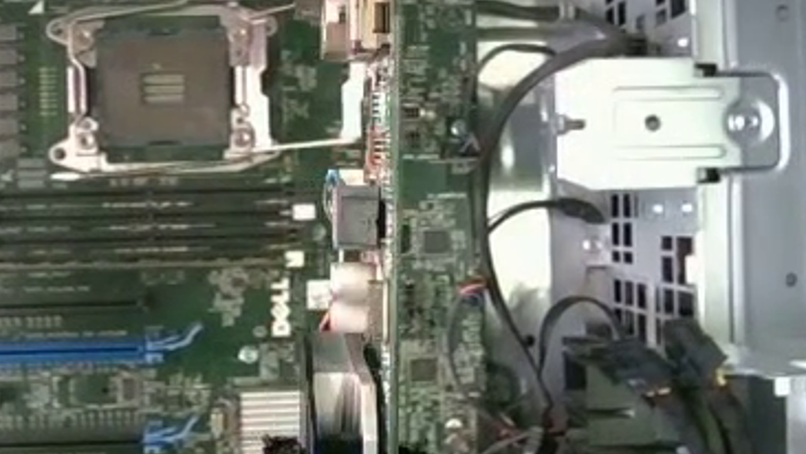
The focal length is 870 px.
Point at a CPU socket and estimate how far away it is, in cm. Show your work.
Pixel: (161, 80)
Opposite edges: (68, 90), (262, 85)
Apparent size = √((262 - 68)² + (90 - 85)²) = 194 px
Real size ≈ 8.7 cm
Distance = focal length · real size / apparent size = 870 · 8.7 / 194 = 39.0 cm
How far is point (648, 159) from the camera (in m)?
0.32
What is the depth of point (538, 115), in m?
0.41
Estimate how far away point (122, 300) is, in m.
0.39
